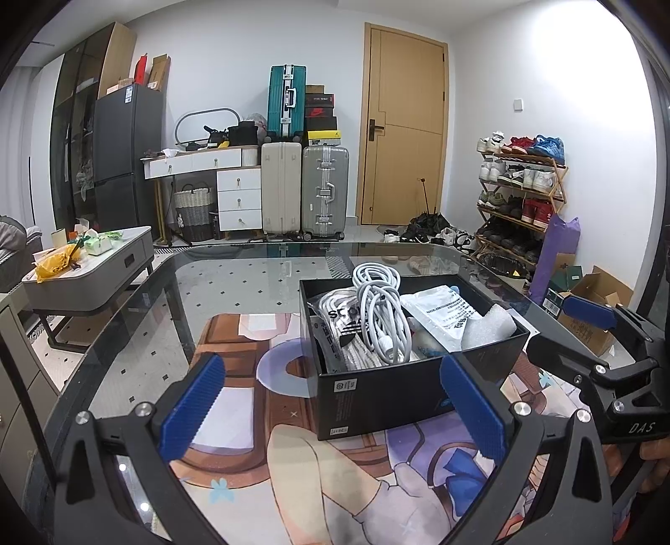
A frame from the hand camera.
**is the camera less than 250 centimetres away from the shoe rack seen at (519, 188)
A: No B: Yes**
B: Yes

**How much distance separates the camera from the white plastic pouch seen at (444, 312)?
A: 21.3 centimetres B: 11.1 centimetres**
A: 21.3 centimetres

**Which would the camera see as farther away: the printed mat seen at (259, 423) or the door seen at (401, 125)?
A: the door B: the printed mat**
A: the door

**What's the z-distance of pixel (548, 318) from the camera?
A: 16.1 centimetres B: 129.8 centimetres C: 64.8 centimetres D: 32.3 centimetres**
D: 32.3 centimetres

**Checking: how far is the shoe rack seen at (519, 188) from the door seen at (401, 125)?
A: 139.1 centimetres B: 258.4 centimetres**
A: 139.1 centimetres

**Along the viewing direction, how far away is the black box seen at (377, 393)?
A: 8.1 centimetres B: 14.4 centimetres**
B: 14.4 centimetres

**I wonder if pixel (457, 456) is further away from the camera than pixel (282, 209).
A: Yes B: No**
B: No

